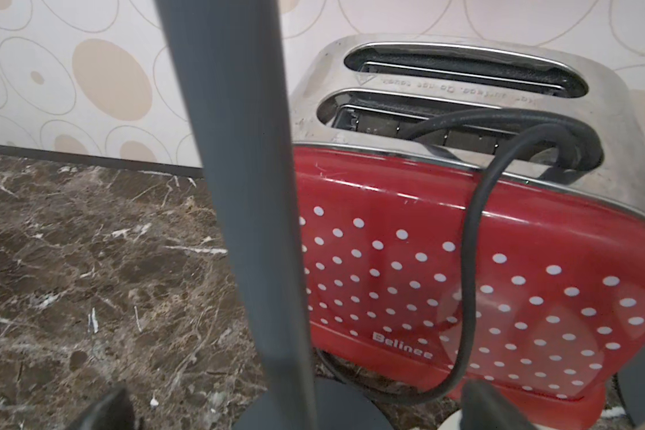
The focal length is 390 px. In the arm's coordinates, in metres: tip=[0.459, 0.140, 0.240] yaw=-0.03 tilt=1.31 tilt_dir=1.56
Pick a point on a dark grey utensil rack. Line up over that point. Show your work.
Dark grey utensil rack: at (225, 111)
Spot straight below the gripper: below the image
Error right in the image ≈ -0.008 m
Error up in the image ≈ 0.018 m
Image right, in the arm's axes = (cos(yaw), sin(yaw)) = (cos(-0.03), sin(-0.03)) = (1.000, -0.030)
Image up, in the arm's axes = (-sin(yaw), cos(yaw)) = (0.030, 1.000)
Move = error right × image right + error up × image up = -0.008 × (1.000, -0.030) + 0.018 × (0.030, 1.000) = (-0.007, 0.018) m
Target = tip + move = (0.459, 0.140) + (-0.007, 0.018) = (0.452, 0.158) m
Length of the move = √((-0.007)² + 0.018²) = 0.019 m
Lined up already (within 0.02 m)? 0.019 < 0.02, so yes
